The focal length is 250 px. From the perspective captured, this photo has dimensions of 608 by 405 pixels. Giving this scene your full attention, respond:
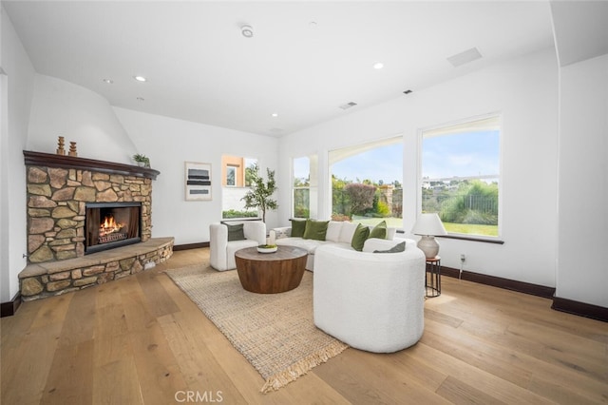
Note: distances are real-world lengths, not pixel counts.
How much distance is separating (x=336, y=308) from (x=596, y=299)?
2675 millimetres

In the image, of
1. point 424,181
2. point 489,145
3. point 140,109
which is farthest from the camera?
point 140,109

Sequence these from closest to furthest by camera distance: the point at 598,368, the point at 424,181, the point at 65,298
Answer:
the point at 598,368, the point at 65,298, the point at 424,181

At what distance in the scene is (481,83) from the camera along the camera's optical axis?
358 cm

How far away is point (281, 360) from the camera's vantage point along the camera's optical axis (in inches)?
72.0

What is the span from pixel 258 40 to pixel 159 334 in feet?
10.4

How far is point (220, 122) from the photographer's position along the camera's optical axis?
6.01m

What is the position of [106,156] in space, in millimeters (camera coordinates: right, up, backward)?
(-3364, 786, -4320)

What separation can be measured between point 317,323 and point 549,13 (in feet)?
12.2

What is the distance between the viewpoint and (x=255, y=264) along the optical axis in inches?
120

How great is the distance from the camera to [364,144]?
17.3 feet

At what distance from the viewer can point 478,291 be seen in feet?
10.7

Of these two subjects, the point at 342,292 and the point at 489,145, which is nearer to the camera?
the point at 342,292

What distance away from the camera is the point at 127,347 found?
2.01 meters

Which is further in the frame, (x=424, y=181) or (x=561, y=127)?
(x=424, y=181)

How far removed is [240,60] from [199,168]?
3.42m

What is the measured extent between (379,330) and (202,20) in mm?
3288

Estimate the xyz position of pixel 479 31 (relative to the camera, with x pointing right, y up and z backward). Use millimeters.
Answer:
(1905, 1853, -2752)

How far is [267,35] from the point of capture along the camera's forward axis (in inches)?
110

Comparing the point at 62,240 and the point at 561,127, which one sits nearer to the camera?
the point at 561,127

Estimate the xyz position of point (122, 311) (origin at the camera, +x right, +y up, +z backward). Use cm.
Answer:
(-191, -114, -265)

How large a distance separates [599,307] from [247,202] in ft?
20.1

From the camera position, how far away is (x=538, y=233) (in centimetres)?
316
